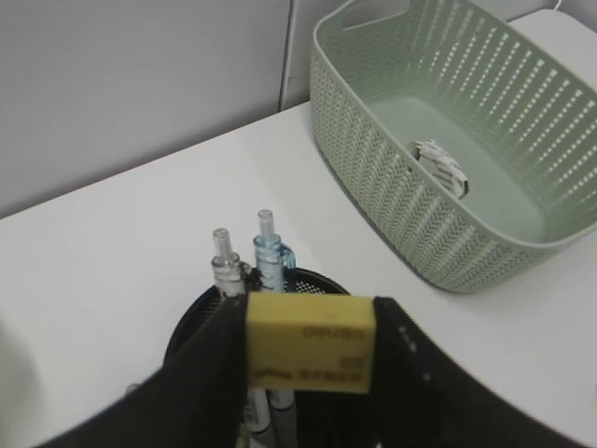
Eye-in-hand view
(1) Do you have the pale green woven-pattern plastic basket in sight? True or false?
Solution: true
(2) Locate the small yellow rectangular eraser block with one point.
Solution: (310, 343)
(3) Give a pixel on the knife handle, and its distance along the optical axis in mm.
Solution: No knife handle in view, so I can't say.
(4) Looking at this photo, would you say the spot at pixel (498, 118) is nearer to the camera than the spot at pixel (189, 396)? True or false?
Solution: false
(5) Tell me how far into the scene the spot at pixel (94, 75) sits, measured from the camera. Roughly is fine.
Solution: It's 262 mm away.
